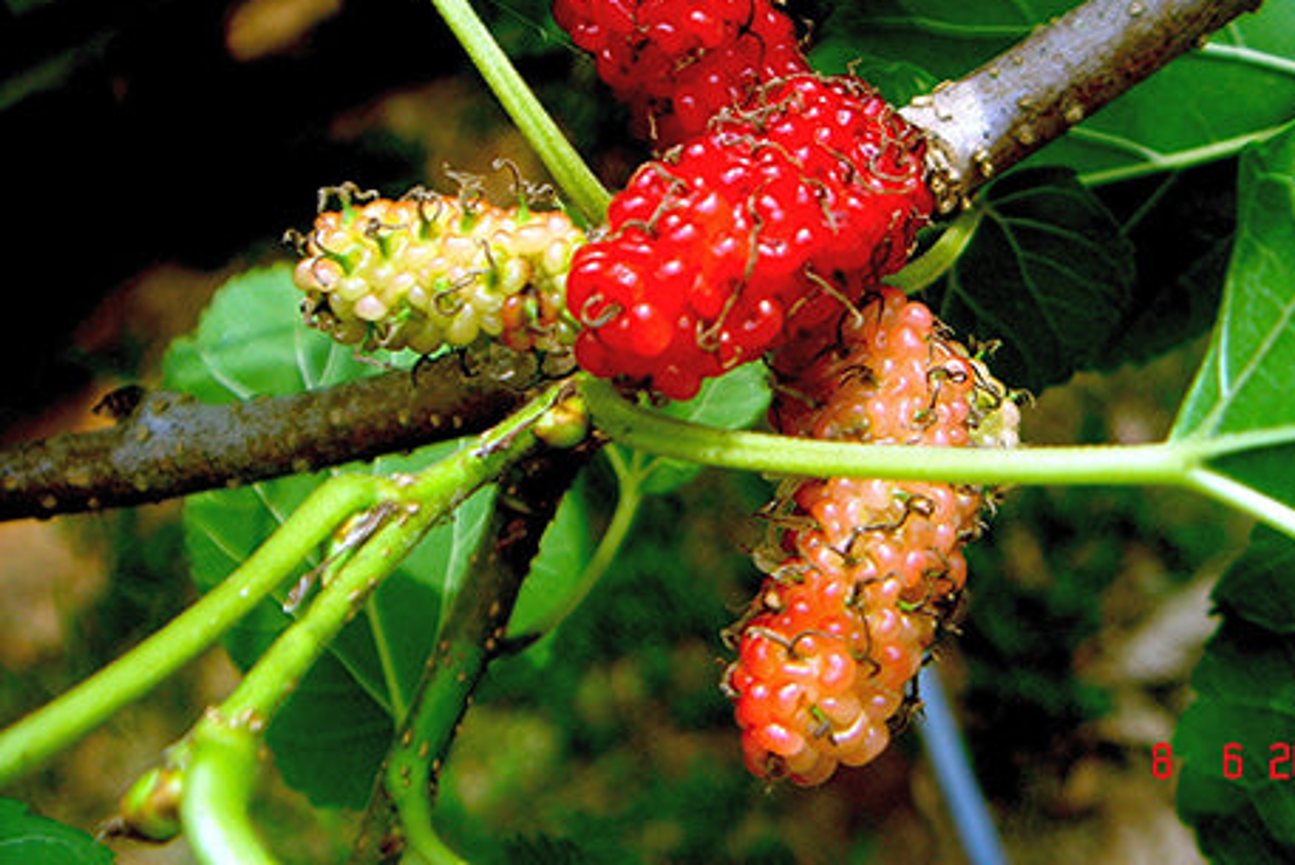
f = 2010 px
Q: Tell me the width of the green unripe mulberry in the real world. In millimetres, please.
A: 9 millimeters
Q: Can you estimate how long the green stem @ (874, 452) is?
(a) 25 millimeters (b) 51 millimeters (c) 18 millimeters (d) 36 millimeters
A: d
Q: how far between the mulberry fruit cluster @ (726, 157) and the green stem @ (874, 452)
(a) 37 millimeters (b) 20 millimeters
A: b
